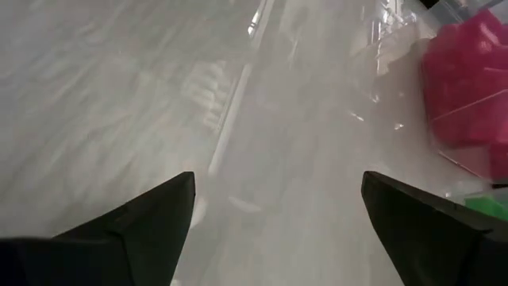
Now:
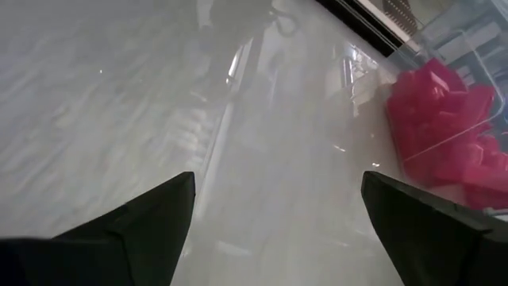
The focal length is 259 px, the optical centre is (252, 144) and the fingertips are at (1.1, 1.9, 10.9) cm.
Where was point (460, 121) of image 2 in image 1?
[506, 78]
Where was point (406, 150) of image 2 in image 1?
[436, 109]
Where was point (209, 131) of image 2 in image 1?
[225, 90]
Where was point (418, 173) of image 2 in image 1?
[447, 133]
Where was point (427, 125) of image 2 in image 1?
[466, 82]
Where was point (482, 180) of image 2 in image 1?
out of view
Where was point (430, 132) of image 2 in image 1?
[469, 89]
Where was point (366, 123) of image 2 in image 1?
[395, 81]
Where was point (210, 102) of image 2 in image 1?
[228, 62]
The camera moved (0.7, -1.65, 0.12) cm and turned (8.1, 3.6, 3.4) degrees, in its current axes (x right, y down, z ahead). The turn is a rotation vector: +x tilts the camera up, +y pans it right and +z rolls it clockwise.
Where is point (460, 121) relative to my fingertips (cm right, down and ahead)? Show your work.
In image 1: (506, 78)
Lens distortion: small
Without the rotation = (506, 78) rotated by (-8.1, -3.6, -3.4) degrees = (467, 105)
Disparity in y = 105 - 121 = -16 px
Pixels from centre = 105 - 144 = -39 px
Depth = (focal length × move down - pixels from centre × move ahead) / disparity = (259 × (-1.65) - (-39) × 0.12) / (-16) = (-427.35 - (-4.68)) / (-16) = -422.67 / (-16) = 26.4 cm
Right of the camera ≈ 21.5 cm
Down from the camera ≈ -2.3 cm
Offset = (right, down, depth) - fingertips = (21.5, -2.3, 26.4) - (1.1, 1.9, 10.9) = (20.4, -4.2, 15.5) cm
Is that point where the fingertips would close? no
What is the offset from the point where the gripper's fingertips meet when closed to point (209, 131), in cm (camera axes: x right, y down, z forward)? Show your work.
In image 1: (225, 90)
Lens distortion: small
Without the rotation = (225, 90) rotated by (-8.1, -3.6, -3.4) degrees = (207, 129)
Disparity in x = 207 - 209 = -2 px, too small to triangulate
Depth by eye ≈ 18.9 cm
Right of the camera = (x - centre x) × depth / focal length = (209 - 252) × 18.9 / 259 = -3.1 cm
Down from the camera = (y - centre y) × depth / focal length = (131 - 144) × 18.9 / 259 = -0.9 cm
Offset = (right, down, depth) - fingertips = (-3.1, -0.9, 18.9) - (1.1, 1.9, 10.9) = (-4.2, -2.8, 8.0) cm
Is that point where the fingertips would close? no
